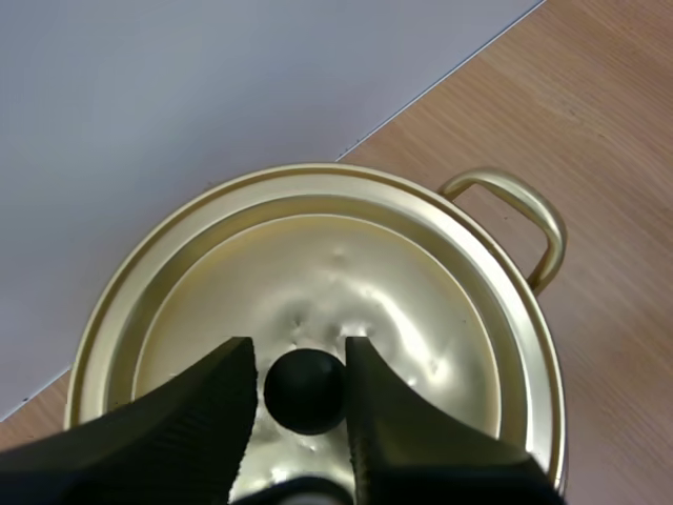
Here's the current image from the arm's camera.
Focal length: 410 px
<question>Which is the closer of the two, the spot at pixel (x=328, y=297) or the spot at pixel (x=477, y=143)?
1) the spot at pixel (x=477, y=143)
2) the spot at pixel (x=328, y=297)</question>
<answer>2) the spot at pixel (x=328, y=297)</answer>
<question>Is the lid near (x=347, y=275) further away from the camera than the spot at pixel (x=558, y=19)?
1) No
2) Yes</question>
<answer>1) No</answer>
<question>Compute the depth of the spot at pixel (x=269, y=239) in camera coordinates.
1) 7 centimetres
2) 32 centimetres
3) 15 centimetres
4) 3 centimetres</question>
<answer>3) 15 centimetres</answer>
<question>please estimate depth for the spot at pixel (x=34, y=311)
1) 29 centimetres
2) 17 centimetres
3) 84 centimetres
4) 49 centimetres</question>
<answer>2) 17 centimetres</answer>
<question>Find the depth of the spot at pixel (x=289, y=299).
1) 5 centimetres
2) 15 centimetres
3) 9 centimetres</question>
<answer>2) 15 centimetres</answer>
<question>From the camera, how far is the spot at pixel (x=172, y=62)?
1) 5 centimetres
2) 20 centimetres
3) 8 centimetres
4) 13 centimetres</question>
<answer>4) 13 centimetres</answer>
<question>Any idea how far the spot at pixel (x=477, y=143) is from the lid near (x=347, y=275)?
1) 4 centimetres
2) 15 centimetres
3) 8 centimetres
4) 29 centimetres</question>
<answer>2) 15 centimetres</answer>
